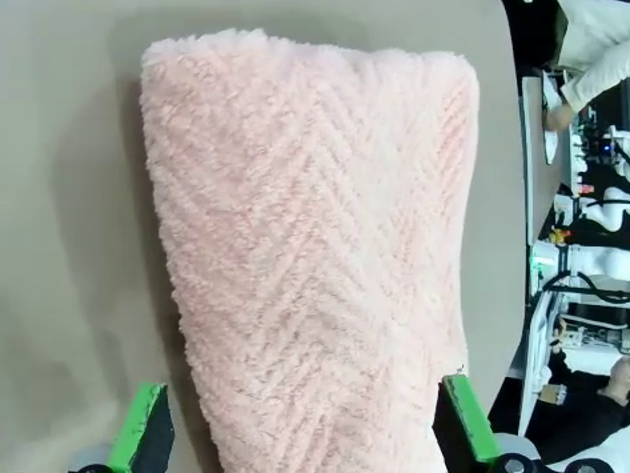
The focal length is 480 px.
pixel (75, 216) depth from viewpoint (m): 0.134
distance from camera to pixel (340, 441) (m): 0.176
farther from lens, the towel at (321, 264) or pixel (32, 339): towel at (321, 264)
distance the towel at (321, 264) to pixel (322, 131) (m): 0.044
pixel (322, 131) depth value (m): 0.153
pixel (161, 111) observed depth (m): 0.132
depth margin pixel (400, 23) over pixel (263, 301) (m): 0.175
